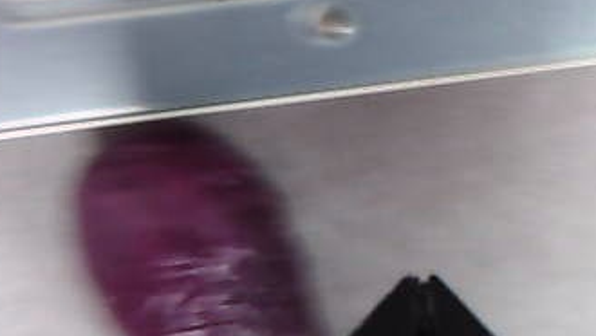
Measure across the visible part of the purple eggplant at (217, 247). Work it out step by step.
Actual size ≈ 4.4 cm
Opposite edges: (117, 321), (279, 203)
Apparent size = √((279 - 117)² + (321 - 203)²) = 200 px
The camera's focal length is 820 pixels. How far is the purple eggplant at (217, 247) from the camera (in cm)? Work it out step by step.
Distance from the camera = focal length · actual size / apparent size = 820 · 4.4 / 200 = 18.0 cm
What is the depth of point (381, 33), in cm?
15.4
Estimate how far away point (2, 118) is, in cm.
14.8
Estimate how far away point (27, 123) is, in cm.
14.9
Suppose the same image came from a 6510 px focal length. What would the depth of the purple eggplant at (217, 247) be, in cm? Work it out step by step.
Distance from the camera = focal length · actual size / apparent size = 6510 · 4.4 / 200 = 143.2 cm
